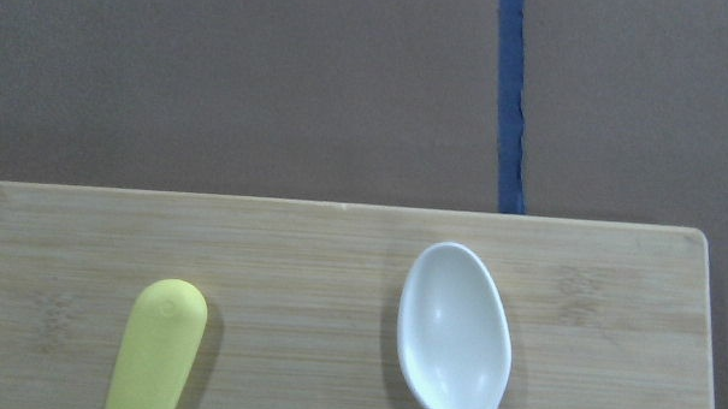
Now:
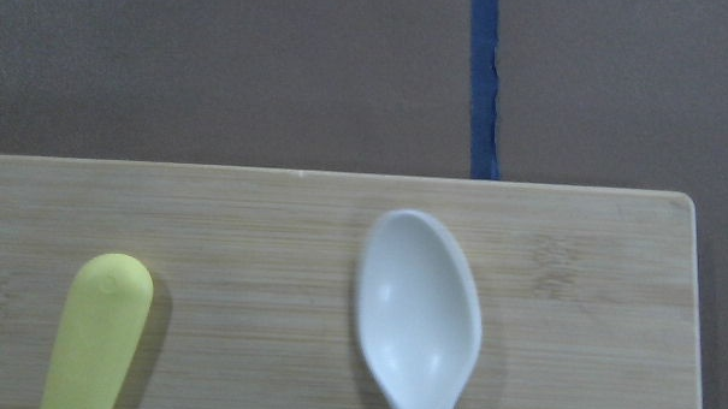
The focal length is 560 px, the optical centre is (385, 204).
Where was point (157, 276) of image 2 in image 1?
[210, 300]
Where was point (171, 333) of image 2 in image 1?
[223, 354]
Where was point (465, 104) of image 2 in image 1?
[493, 142]
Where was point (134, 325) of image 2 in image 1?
[190, 346]
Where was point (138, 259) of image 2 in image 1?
[194, 284]
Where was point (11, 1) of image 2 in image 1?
[70, 39]
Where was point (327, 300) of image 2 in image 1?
[368, 324]
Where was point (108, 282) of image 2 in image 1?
[167, 305]
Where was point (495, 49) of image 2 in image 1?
[520, 92]
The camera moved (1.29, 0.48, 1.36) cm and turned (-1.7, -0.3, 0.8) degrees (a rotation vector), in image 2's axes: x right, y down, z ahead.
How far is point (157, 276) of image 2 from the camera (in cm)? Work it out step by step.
In image 1: (210, 300)
Lens distortion: small
Without the rotation = (210, 300) rotated by (1.7, 0.3, -0.8) degrees = (215, 285)
Shift in x = 215 - 157 = 58 px
Pixels from centre = 215 - 385 = -170 px
Depth = (focal length · move right - pixels from centre · move ahead) / shift = (560 · 1.29 - (-170) · 1.36) / 58 = (722.4 - (-231.2)) / 58 = 953.6 / 58 = 16.4 cm
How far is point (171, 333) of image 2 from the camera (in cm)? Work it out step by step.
In image 1: (223, 354)
Lens distortion: small
Without the rotation = (223, 354) rotated by (1.7, 0.3, -0.8) degrees = (229, 338)
Shift in x = 229 - 171 = 58 px
Pixels from centre = 229 - 385 = -156 px
Depth = (focal length · move right - pixels from centre · move ahead) / shift = (560 · 1.29 - (-156) · 1.36) / 58 = (722.4 - (-212.16)) / 58 = 934.56 / 58 = 16.1 cm
